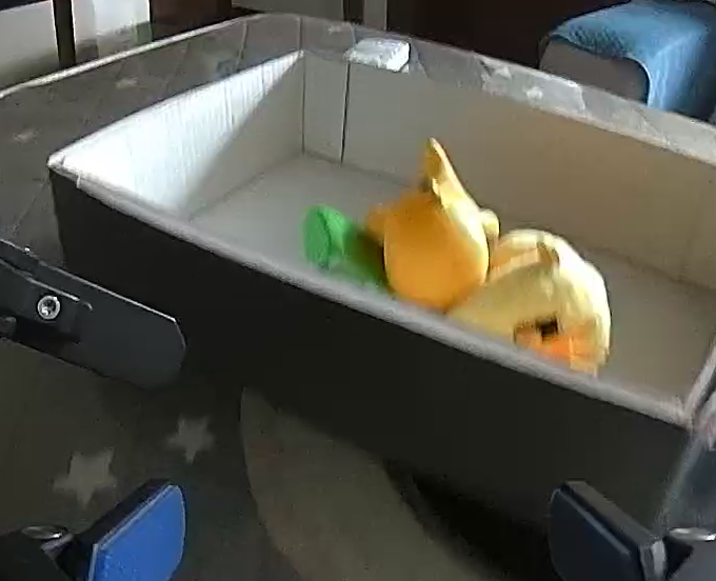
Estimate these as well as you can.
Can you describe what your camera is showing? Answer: An open box with a dark outside and pale inside holds yellow, orange and green toys, with gripper parts at the edges and a blue cloth in the background.
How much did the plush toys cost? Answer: I can't tell from the photo.
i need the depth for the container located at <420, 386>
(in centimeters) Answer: About 24.3 centimetres.
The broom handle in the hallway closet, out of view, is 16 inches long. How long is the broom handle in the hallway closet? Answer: 16 inches.
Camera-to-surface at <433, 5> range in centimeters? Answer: About 257.3 centimetres.
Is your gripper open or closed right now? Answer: It's open.
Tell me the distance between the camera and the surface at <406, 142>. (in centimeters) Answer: About 42.9 centimetres.
